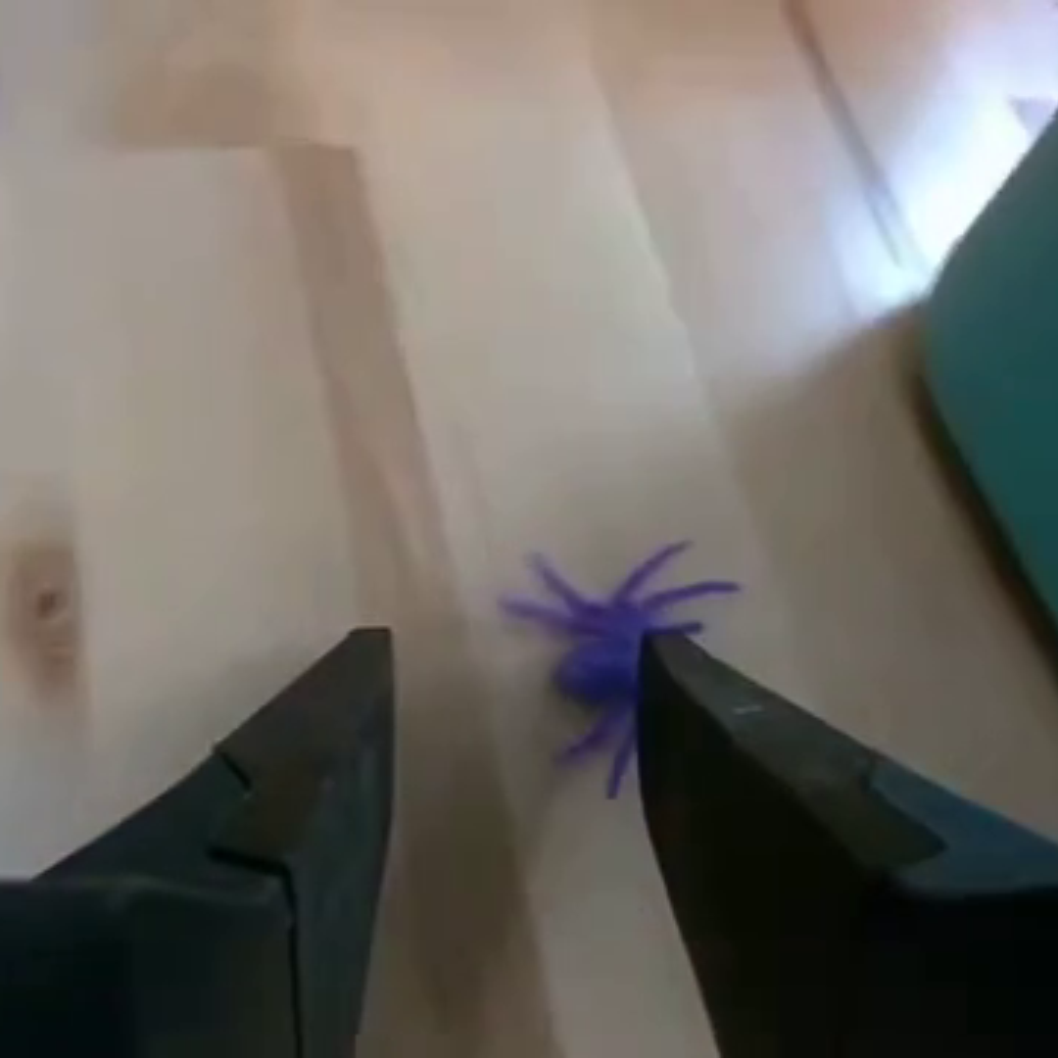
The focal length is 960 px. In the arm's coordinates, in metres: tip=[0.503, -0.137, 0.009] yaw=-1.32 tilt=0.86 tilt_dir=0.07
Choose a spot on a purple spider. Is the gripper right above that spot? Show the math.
Purple spider: at (609, 656)
Where the gripper would land: (517, 703)
Offset right in the picture ≈ 0.012 m
Offset up in the picture ≈ 0.006 m
Picture right, in the arm's axes = (cos(yaw), sin(yaw)) = (cos(-1.32), sin(-1.32)) = (0.248, -0.969)
Picture up, in the arm's axes = (-sin(yaw), cos(yaw)) = (0.969, 0.248)
Move = offset right * picture right + offset up * picture up = 0.012 * (0.248, -0.969) + 0.006 * (0.969, 0.248) = (0.009, -0.010) m
Goal = tip + move = (0.503, -0.137) + (0.009, -0.010) = (0.512, -0.147) m
Distance to move = sqrt(0.009^2 + (-0.010)^2) = 0.013 m
Lined up (within 0.02 m)? 0.013 < 0.02, so yes
